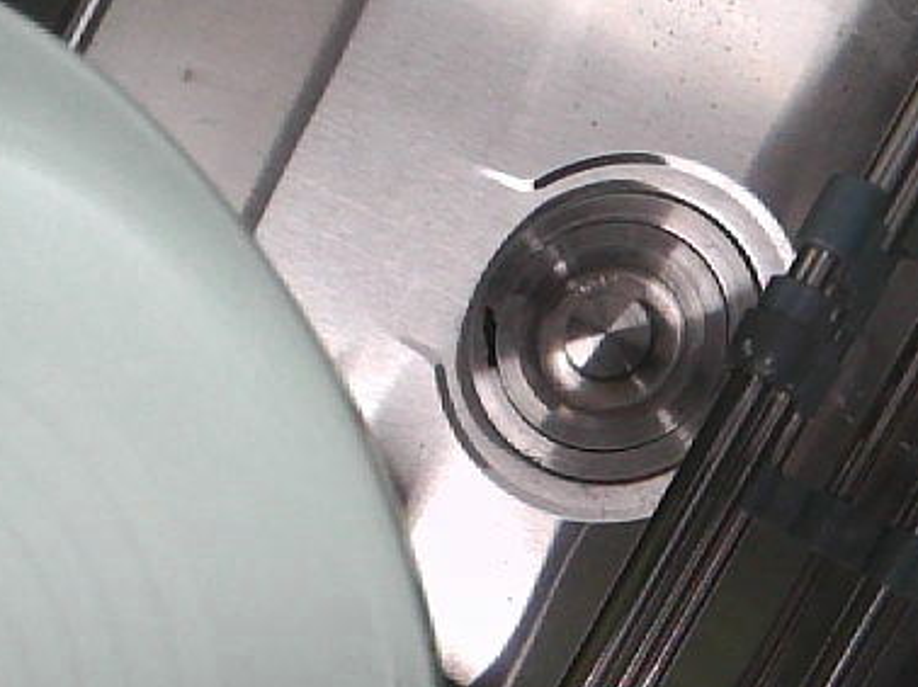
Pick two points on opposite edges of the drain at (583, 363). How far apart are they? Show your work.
True span ≈ 12.1 cm
Edge pixels: (517, 493), (672, 193)
Span in pixels = √((672 − 517)² + (493 − 193)²) = 338 px
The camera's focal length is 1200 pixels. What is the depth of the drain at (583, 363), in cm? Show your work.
Distance = focal length × true span / span in pixels = 1200 × 12.1 / 338 = 43.0 cm
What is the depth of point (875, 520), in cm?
35.4
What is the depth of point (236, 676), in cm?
13.2
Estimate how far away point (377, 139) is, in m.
0.473
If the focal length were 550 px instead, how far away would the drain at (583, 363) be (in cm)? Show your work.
Distance = focal length × true span / span in pixels = 550 × 12.1 / 338 = 19.7 cm
